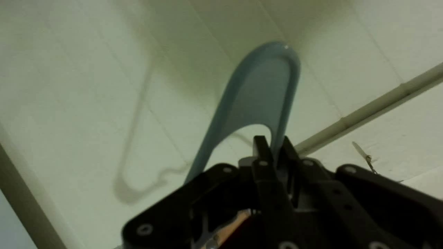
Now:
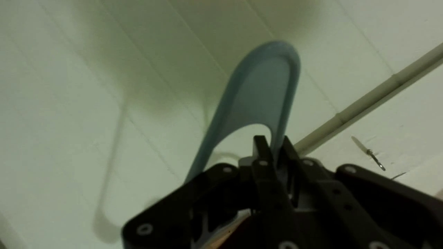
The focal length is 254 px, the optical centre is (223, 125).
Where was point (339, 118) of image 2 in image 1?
[343, 122]
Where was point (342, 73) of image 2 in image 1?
[350, 78]
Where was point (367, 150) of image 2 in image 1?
[367, 156]
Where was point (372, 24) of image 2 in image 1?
[384, 32]
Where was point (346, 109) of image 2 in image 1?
[351, 114]
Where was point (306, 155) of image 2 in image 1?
[307, 155]
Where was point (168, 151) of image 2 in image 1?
[181, 140]
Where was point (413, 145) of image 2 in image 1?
[413, 155]
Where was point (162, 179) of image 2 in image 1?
[174, 165]
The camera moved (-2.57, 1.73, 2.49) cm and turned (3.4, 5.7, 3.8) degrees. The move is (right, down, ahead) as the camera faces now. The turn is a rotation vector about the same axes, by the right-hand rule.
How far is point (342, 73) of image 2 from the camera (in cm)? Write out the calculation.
Same point in image 1: (350, 78)
Lens distortion: small
Corrected for the turn = (350, 78) rotated by (-3.4, -5.7, -3.8) degrees = (316, 88)
Parallax in x = 316 − 342 = -26 px
Pixels from centre = 316 − 223 = 93 px
Depth = (focal length × move right − pixels from centre × move ahead) ÷ parallax = (254 × (-2.57) − 93 × 2.49) ÷ (-26) = (-652.78 − 231.57) ÷ (-26) = -884.35 ÷ (-26) = 34.0 cm
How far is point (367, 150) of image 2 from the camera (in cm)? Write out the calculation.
Same point in image 1: (367, 156)
Lens distortion: small
Corrected for the turn = (367, 156) rotated by (-3.4, -5.7, -3.8) degrees = (338, 161)
Parallax in x = 338 − 367 = -29 px
Pixels from centre = 338 − 223 = 115 px
Depth = (focal length × move right − pixels from centre × move ahead) ÷ parallax = (254 × (-2.57) − 115 × 2.49) ÷ (-29) = (-652.78 − 286.35) ÷ (-29) = -939.13 ÷ (-29) = 32.4 cm
